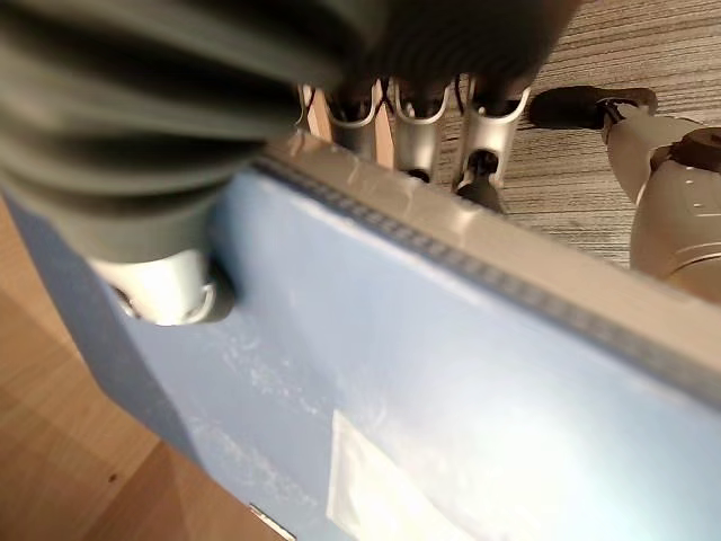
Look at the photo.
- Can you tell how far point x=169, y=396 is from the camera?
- Maybe 17 cm.
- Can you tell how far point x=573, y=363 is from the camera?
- Maybe 6 cm.
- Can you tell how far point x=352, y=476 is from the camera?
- Maybe 13 cm.
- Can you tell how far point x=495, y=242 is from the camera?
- Maybe 7 cm.
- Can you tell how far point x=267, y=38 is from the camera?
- Maybe 5 cm.
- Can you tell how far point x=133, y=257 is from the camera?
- Maybe 8 cm.
